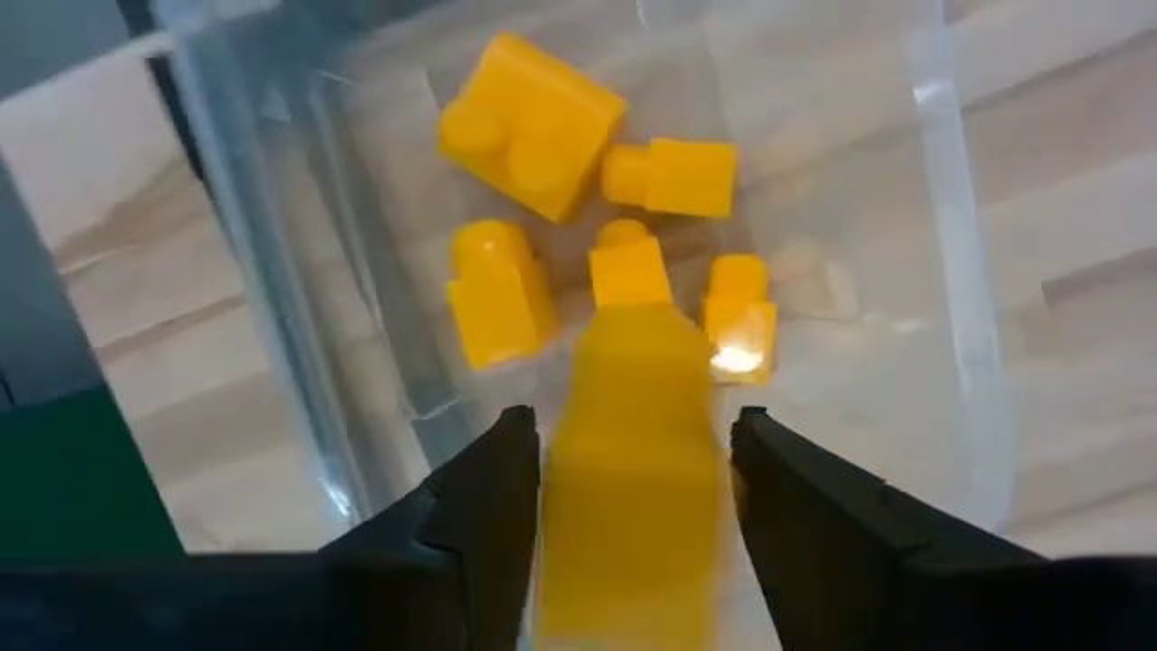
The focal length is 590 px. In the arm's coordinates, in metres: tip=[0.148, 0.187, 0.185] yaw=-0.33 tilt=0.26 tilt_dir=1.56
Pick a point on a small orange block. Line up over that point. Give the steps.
Small orange block: at (742, 315)
Where the gripper would land: (637, 433)
Gap right in the image ~ 0.049 m
Gap up in the image ~ 0.009 m
Image right, in the arm's axes = (cos(yaw), sin(yaw)) = (cos(-0.33), sin(-0.33)) = (0.946, -0.324)
Image up, in the arm's axes = (-sin(yaw), cos(yaw)) = (0.324, 0.946)
Move = gap right * image right + gap up * image up = 0.049 * (0.946, -0.324) + 0.009 * (0.324, 0.946) = (0.049, -0.007) m
New position = tip + move = (0.148, 0.187) + (0.049, -0.007) = (0.197, 0.180) m
Length of the move = sqrt(0.049**2 + (-0.007)**2) = 0.049 m
Lined up to begin with (within 0.02 m)? 0.049 >= 0.02, so no
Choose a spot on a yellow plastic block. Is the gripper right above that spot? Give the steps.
Yellow plastic block: at (532, 118)
Where the gripper would land: (637, 433)
Gap right in the image ~ -0.043 m
Gap up in the image ~ 0.093 m
Image right, in the arm's axes = (cos(yaw), sin(yaw)) = (cos(-0.33), sin(-0.33)) = (0.946, -0.324)
Image up, in the arm's axes = (-sin(yaw), cos(yaw)) = (0.324, 0.946)
Move = gap right * image right + gap up * image up = -0.043 * (0.946, -0.324) + 0.093 * (0.324, 0.946) = (-0.011, 0.102) m
New position = tip + move = (0.148, 0.187) + (-0.011, 0.102) = (0.137, 0.289) m
Length of the move = sqrt((-0.011)**2 + 0.102**2) = 0.103 m
Lined up (within 0.02 m)? 0.103 >= 0.02, so no
